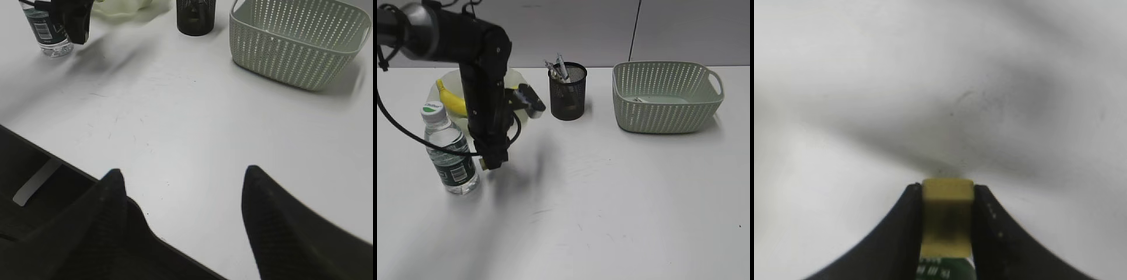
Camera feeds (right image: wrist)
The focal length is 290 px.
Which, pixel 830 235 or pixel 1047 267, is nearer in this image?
pixel 1047 267

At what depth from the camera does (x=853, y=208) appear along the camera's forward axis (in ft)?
0.507

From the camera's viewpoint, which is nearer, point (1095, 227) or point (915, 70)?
point (915, 70)

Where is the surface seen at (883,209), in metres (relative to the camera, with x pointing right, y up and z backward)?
(-0.031, -0.044, -0.155)

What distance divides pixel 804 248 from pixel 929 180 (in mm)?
106

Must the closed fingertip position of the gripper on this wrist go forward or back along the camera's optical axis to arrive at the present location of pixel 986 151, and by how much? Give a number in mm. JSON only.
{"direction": "forward", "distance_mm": 19}

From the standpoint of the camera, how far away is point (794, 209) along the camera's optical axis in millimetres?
154

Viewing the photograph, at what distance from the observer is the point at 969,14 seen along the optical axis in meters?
0.110

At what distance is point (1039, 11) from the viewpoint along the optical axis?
0.110 meters

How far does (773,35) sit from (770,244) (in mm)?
121

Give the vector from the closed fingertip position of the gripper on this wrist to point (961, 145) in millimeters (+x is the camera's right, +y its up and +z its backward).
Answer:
(7, 28, -18)

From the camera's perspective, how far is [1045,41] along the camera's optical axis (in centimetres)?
11.5

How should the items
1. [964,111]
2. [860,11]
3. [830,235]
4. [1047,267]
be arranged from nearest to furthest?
[1047,267]
[860,11]
[964,111]
[830,235]

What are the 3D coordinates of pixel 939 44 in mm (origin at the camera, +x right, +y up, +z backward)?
(-1, 34, -115)

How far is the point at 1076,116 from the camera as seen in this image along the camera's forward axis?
13.1 centimetres

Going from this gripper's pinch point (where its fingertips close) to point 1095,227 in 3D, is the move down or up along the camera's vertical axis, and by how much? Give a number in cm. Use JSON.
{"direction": "down", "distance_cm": 2.1}

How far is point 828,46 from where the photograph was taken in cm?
11.5

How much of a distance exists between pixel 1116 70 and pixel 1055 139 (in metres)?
0.038

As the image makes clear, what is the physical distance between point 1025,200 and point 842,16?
0.405 feet

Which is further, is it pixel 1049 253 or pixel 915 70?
pixel 915 70

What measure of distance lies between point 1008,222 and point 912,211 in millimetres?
30

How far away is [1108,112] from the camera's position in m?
0.131

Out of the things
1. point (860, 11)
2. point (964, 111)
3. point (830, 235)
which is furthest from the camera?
point (830, 235)

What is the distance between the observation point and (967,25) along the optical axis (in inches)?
4.41

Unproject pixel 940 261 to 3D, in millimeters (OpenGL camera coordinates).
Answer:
(0, -56, -122)

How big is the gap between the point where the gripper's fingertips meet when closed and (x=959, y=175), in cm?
2.9

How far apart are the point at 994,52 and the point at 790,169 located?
112 mm
